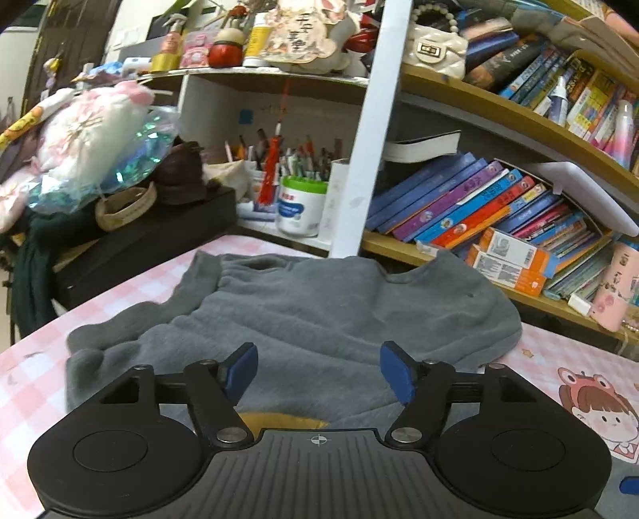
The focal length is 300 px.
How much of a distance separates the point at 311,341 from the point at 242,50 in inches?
21.61

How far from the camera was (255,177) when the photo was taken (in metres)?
0.600

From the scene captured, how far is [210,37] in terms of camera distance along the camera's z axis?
435 millimetres

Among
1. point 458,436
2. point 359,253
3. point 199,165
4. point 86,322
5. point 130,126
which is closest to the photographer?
point 458,436

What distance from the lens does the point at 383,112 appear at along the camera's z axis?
0.365m

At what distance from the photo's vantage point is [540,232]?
423 millimetres

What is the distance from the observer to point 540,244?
430 millimetres

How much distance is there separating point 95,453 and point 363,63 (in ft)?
1.871

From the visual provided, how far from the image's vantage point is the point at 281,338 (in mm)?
224

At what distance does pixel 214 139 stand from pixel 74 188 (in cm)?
46.3

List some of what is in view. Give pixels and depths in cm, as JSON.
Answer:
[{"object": "pen tub", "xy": [302, 208], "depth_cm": 50.5}, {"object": "black box", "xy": [140, 248], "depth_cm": 31.2}]

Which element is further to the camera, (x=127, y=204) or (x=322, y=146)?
(x=322, y=146)

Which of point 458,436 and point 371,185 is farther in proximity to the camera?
point 371,185

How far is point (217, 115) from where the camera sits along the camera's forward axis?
622 mm

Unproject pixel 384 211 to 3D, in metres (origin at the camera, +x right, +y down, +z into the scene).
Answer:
(0.110, -0.109, 0.498)

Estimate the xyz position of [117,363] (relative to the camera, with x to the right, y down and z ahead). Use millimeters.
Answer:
(-128, 56, 151)

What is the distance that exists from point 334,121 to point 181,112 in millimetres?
354

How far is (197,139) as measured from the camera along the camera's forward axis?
58.7 cm
